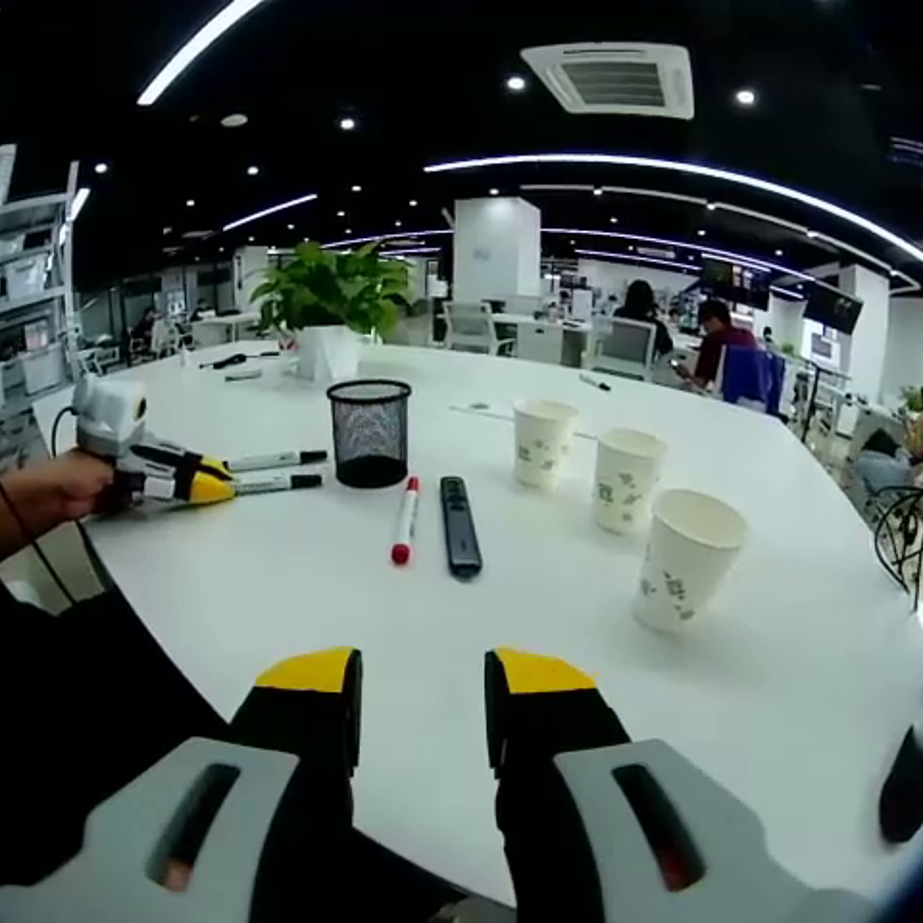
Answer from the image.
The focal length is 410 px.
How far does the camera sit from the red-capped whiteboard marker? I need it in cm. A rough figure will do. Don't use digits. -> Thirty-one centimetres
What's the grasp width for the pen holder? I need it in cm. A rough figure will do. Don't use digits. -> Eight centimetres
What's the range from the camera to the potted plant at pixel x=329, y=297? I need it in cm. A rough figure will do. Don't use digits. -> Seventy-nine centimetres
